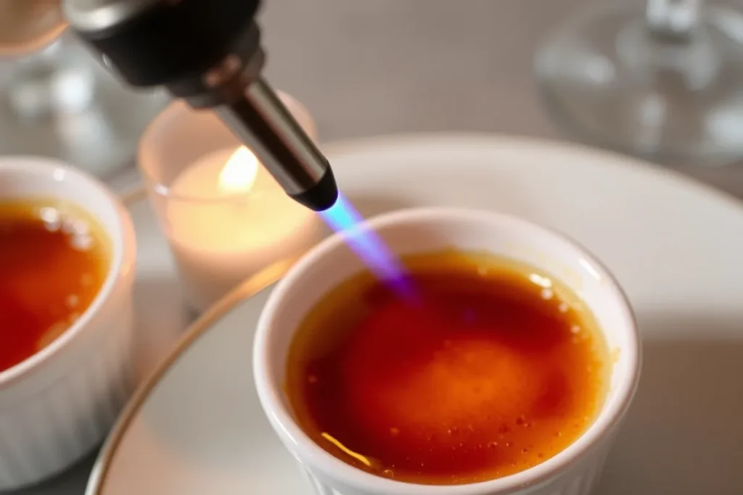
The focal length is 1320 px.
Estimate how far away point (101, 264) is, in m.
0.378
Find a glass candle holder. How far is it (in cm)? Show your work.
Position in the image: (220, 202)
Opposite edges: (169, 105), (257, 272)
Size in the image = sqrt((257 - 169)**2 + (272 - 105)**2) = 189 px
True size ~ 5.6 cm
Distance from the camera = focal length * true size / size in the image = 1320 * 5.6 / 189 = 39.1 cm
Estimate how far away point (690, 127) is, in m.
0.437
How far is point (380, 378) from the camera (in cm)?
34.2
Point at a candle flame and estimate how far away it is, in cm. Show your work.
Position in the image: (239, 172)
Opposite edges: (227, 192), (250, 151)
Size in the image = sqrt((250 - 227)**2 + (192 - 151)**2) = 47 px
True size ~ 1.5 cm
Distance from the camera = focal length * true size / size in the image = 1320 * 1.5 / 47 = 42.1 cm
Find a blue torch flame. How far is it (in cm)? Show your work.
Position in the image: (367, 245)
Opposite edges: (332, 206), (410, 295)
Size in the image = sqrt((410 - 332)**2 + (295 - 206)**2) = 118 px
True size ~ 3.2 cm
Distance from the camera = focal length * true size / size in the image = 1320 * 3.2 / 118 = 35.8 cm
